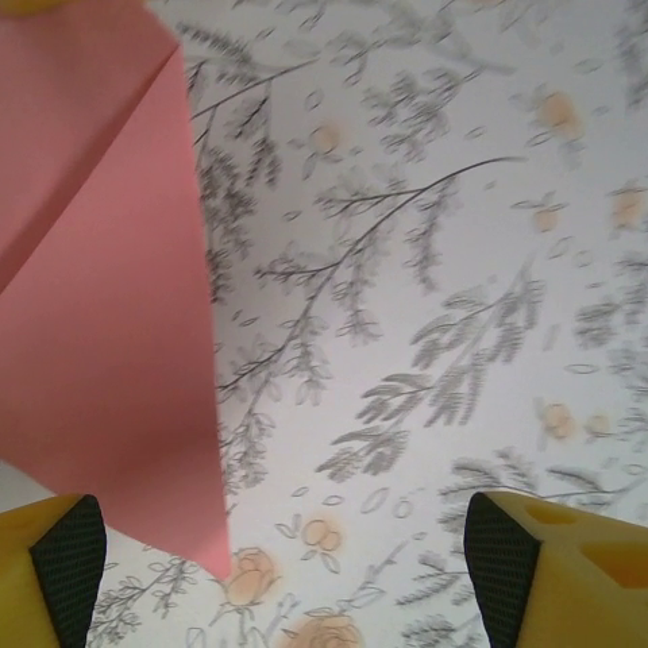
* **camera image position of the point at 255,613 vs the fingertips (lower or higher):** lower
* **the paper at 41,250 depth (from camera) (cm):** 14.2
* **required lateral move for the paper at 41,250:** left
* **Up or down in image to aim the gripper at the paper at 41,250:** up
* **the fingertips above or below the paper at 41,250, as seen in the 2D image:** below
